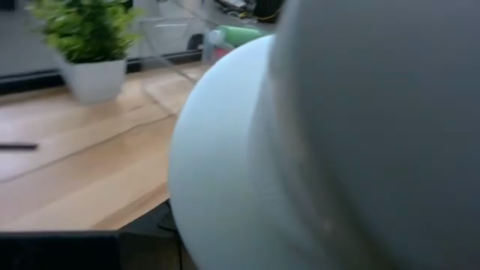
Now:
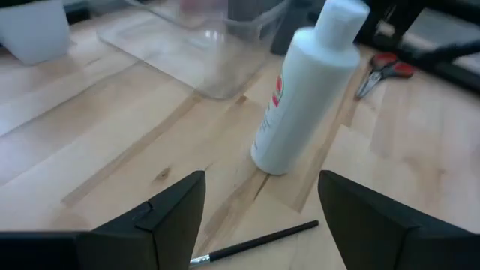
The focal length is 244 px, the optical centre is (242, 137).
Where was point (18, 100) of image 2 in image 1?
[69, 132]
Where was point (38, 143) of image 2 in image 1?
[78, 173]
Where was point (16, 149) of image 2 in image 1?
[60, 175]
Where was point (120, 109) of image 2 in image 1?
[148, 155]
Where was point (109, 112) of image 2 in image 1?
[139, 156]
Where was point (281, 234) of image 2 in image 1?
out of view
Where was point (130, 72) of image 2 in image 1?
[162, 123]
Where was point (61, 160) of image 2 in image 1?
[93, 191]
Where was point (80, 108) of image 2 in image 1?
[116, 148]
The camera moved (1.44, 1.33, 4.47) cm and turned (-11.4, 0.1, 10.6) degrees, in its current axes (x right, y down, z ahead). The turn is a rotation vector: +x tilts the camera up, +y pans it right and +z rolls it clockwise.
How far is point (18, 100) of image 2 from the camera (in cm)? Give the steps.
In image 1: (69, 132)
Lens distortion: small
Corrected for the turn = (69, 132) rotated by (11.4, -0.1, -10.6) degrees = (64, 116)
Disparity in x = 64 - 18 = 46 px
Pixels from centre = 64 - 242 = -178 px
Depth = (focal length * move right - pixels from centre * move ahead) / disparity = (244 * 1.44 - (-178) * 4.47) / 46 = (351.36 - (-795.66)) / 46 = 1147.02 / 46 = 24.9 cm
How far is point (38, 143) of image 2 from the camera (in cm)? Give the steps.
In image 1: (78, 173)
Lens distortion: small
Corrected for the turn = (78, 173) rotated by (11.4, -0.1, -10.6) degrees = (86, 153)
Disparity in x = 86 - 38 = 48 px
Pixels from centre = 86 - 242 = -156 px
Depth = (focal length * move right - pixels from centre * move ahead) / disparity = (244 * 1.44 - (-156) * 4.47) / 48 = (351.36 - (-697.32)) / 48 = 1048.68 / 48 = 21.8 cm
